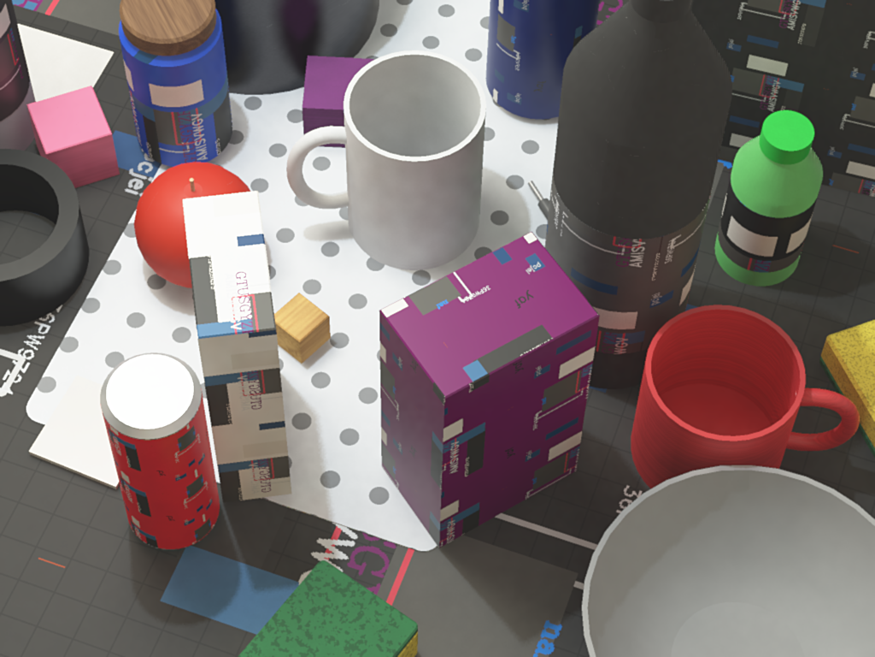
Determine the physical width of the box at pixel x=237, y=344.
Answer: 0.040 metres
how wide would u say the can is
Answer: 0.051 metres
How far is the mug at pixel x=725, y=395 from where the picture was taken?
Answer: 1.199 metres
